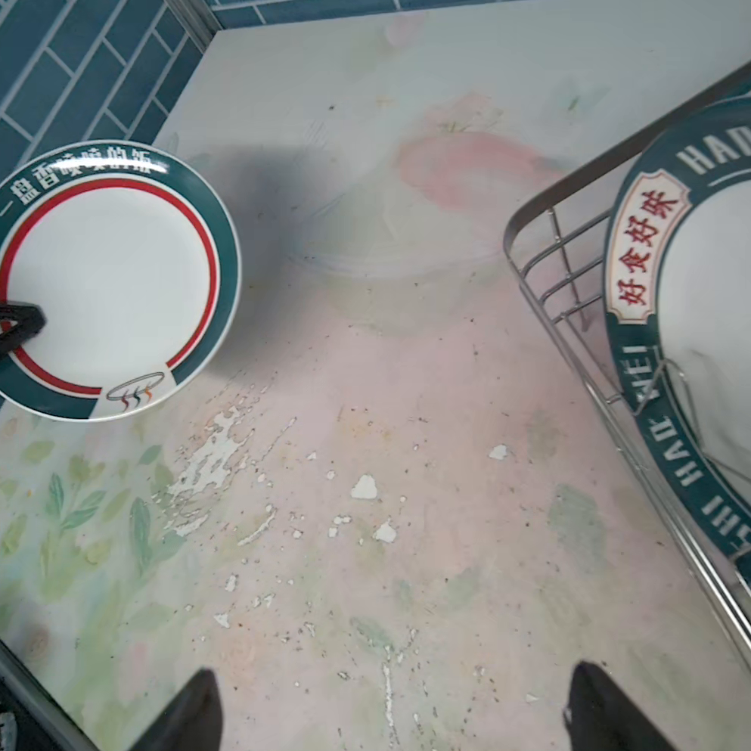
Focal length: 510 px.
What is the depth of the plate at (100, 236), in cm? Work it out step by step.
Actual span ≈ 18.6 cm
Edge pixels: (56, 150), (144, 407)
Span in the image = √((144 − 56)² + (407 − 150)²) = 272 px
Distance from the camera = focal length × actual span ÷ span in the image = 510 × 18.6 ÷ 272 = 34.9 cm
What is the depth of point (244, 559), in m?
0.396
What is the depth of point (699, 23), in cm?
40.1
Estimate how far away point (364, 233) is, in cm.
46.3
